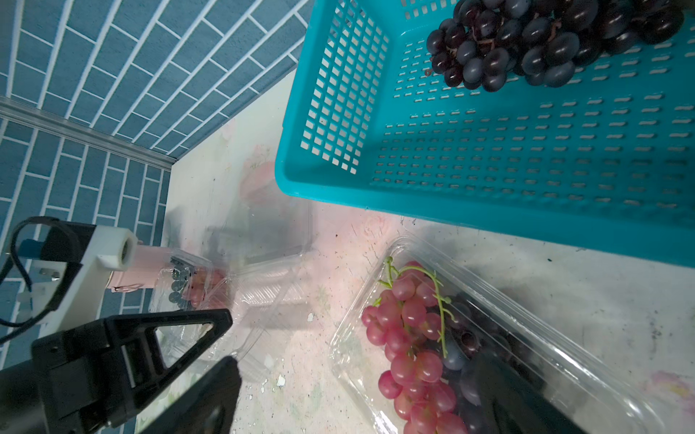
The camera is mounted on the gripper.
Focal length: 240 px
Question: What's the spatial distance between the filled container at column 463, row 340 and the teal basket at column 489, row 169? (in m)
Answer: 0.147

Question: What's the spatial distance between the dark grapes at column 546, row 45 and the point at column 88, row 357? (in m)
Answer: 0.371

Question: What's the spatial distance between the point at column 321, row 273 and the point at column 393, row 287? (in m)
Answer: 0.146

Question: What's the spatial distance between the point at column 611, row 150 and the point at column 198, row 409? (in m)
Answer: 0.286

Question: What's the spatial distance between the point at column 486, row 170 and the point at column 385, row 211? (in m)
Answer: 0.125

